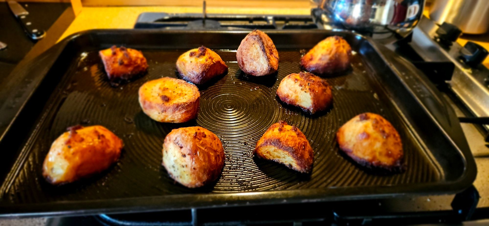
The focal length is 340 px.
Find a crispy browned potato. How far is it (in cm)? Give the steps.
Location: (80, 154)
Edges: (42, 171), (117, 137)
Apparent size = √((117 - 42)² + (171 - 137)²) = 82 px
Actual size ≈ 7.0 cm
Depth = focal length · actual size / apparent size = 340 · 7.0 / 82 = 29.0 cm
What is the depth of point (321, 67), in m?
0.41
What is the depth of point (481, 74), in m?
0.41
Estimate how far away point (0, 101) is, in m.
0.32
